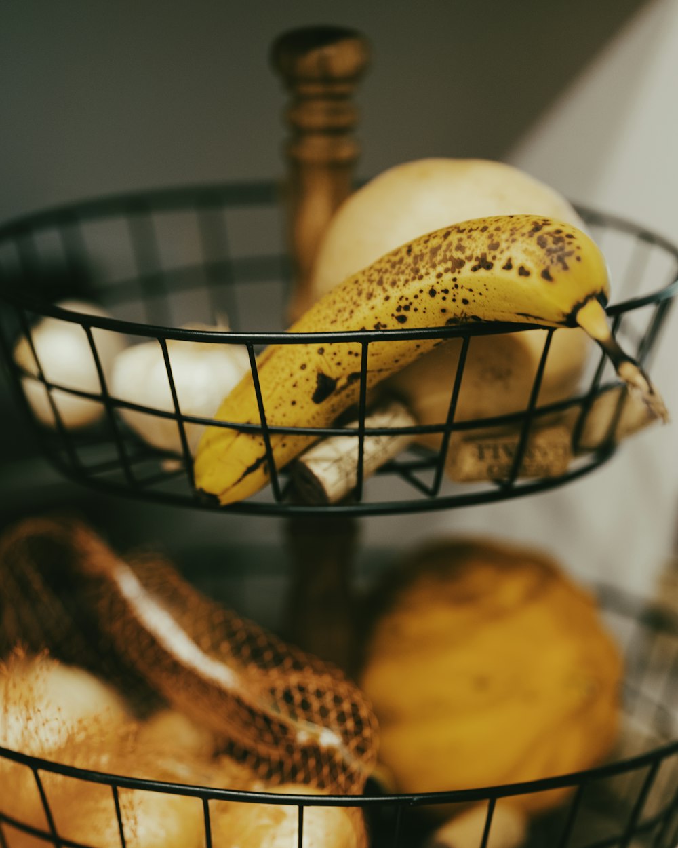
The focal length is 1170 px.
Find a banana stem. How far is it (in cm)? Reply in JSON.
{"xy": [620, 357], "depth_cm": 36.4}
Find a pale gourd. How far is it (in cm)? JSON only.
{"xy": [428, 212], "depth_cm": 45.6}
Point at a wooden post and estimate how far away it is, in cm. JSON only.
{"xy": [312, 210], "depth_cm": 52.1}
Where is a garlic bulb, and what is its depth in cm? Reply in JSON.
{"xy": [189, 380], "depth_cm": 45.9}
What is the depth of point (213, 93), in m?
0.633
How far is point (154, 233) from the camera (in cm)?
66.4
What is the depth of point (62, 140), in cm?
61.9
